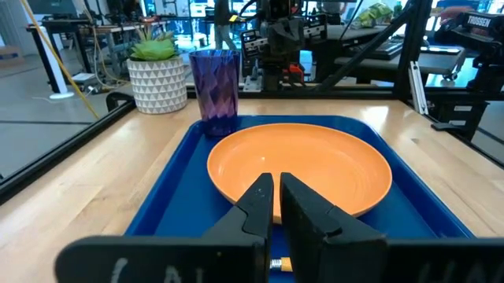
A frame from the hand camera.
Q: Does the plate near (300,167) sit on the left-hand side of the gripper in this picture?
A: no
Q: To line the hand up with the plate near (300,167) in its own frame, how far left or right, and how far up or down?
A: 6.3 cm right; 11.9 cm down
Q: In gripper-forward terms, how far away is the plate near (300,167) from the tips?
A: about 27.9 cm
